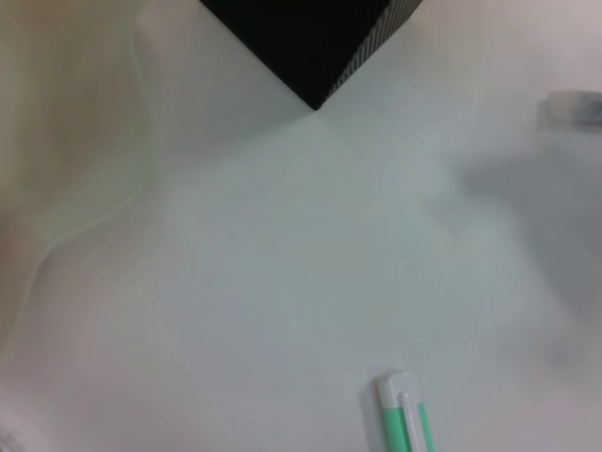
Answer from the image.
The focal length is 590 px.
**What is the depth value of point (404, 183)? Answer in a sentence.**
The estimated depth of point (404, 183) from the camera is 0.263 m.

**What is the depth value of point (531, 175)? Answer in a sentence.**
The estimated depth of point (531, 175) from the camera is 0.280 m.

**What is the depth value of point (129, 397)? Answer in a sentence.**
The estimated depth of point (129, 397) from the camera is 0.214 m.

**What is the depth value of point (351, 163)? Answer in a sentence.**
The estimated depth of point (351, 163) from the camera is 0.259 m.

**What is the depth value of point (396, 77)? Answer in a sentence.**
The estimated depth of point (396, 77) from the camera is 0.275 m.

